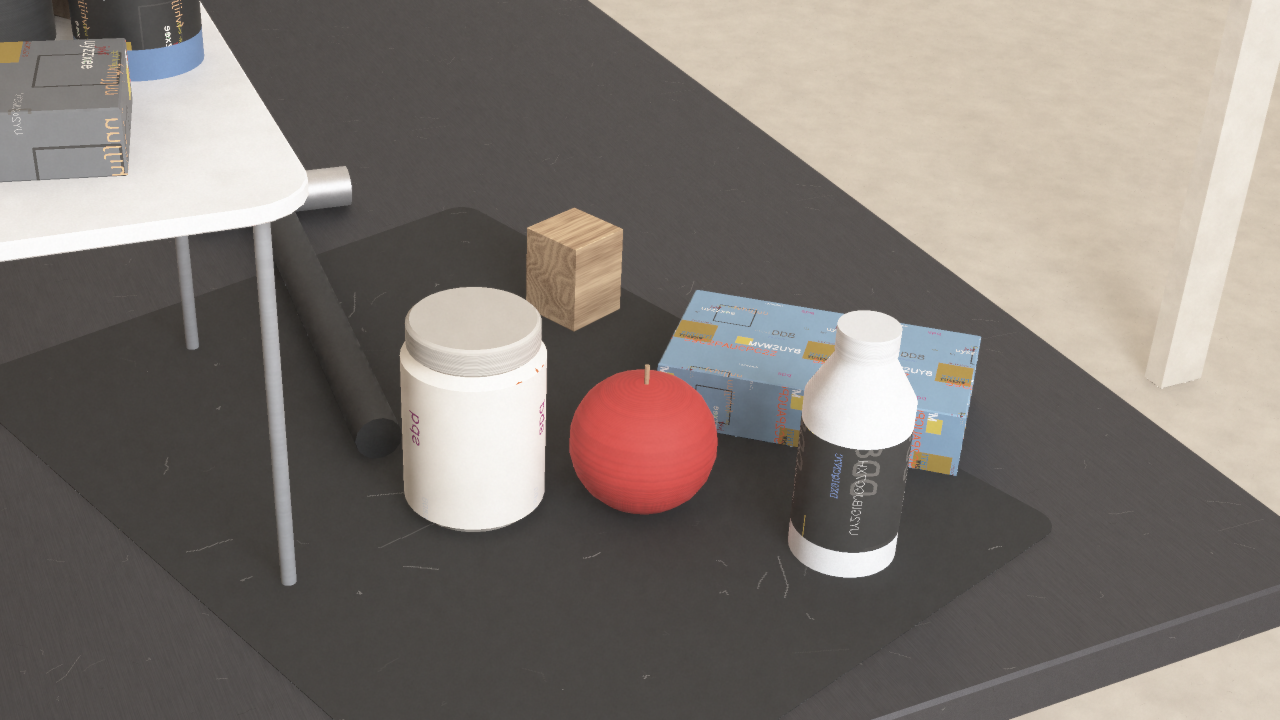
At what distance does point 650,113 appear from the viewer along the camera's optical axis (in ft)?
4.34

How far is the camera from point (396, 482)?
882mm

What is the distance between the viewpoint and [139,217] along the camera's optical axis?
665 mm

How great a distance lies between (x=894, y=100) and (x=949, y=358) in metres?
2.27

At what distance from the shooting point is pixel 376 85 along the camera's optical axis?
1.35 metres

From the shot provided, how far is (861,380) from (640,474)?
120mm

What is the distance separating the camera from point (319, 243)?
111.0 cm

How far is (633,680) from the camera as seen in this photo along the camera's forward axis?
759 mm

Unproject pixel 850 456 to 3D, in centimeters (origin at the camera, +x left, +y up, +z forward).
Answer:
(-9.8, -4.5, 79.4)

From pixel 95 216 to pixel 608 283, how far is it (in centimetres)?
41.6

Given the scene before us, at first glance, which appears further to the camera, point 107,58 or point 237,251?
point 237,251

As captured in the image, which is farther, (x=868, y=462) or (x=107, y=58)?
(x=868, y=462)

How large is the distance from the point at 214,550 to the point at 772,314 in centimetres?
34.0

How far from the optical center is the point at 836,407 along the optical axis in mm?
789

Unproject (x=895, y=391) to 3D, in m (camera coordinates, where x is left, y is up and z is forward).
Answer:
(-0.118, -0.015, 0.790)

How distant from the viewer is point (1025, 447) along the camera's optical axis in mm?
938

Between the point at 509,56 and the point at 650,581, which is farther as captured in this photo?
the point at 509,56

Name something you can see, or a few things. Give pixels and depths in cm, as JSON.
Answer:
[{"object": "jar", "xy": [473, 408], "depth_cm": 80.4}, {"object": "block", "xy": [574, 268], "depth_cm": 100.3}]
